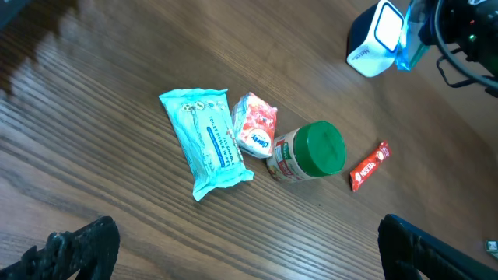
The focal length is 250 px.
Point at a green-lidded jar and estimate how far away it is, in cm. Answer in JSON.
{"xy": [308, 150], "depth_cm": 28.3}
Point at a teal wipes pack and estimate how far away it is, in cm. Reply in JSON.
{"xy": [196, 106], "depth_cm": 28.5}
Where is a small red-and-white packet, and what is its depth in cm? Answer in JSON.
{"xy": [369, 166], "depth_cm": 45.2}
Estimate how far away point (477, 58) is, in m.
0.301
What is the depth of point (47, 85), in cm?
23.9
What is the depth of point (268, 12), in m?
0.436
